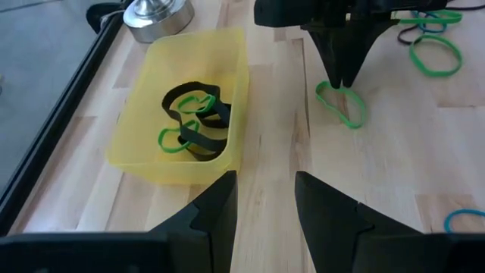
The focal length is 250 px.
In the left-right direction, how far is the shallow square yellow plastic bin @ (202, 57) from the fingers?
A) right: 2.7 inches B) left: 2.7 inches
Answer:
B
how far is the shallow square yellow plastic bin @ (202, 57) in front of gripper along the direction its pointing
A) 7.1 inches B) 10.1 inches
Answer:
B
